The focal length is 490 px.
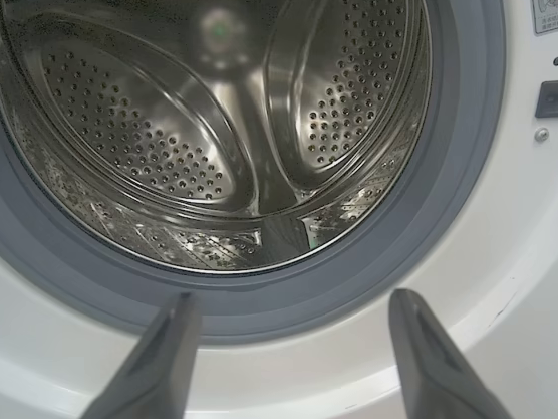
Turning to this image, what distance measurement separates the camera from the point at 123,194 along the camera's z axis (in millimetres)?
724

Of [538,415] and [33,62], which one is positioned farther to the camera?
[33,62]

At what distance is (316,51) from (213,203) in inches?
10.27

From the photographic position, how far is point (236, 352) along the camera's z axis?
388mm

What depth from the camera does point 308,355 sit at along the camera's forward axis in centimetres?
39.5

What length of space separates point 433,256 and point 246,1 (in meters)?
0.409

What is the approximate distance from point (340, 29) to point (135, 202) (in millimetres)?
371

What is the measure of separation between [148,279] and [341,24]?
1.332ft

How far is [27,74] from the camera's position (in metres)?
0.662

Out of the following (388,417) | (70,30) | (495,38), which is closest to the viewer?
(495,38)

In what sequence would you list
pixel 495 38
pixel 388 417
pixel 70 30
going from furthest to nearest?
pixel 70 30 → pixel 388 417 → pixel 495 38

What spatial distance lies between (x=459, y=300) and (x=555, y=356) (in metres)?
0.106

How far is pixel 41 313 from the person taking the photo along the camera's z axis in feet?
1.165

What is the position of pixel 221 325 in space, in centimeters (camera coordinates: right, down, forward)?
(-4.4, 9.1, 37.4)

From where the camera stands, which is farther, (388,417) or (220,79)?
(220,79)

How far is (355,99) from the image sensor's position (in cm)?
65.9

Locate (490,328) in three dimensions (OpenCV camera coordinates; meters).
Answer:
(0.168, 0.094, 0.372)

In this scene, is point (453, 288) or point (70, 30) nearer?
point (453, 288)

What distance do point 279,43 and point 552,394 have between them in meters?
0.498

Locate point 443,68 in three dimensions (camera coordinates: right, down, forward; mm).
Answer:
(105, -88, 315)

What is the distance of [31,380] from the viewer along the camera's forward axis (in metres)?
0.371

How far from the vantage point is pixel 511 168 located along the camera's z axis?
336 mm

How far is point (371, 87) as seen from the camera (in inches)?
25.59
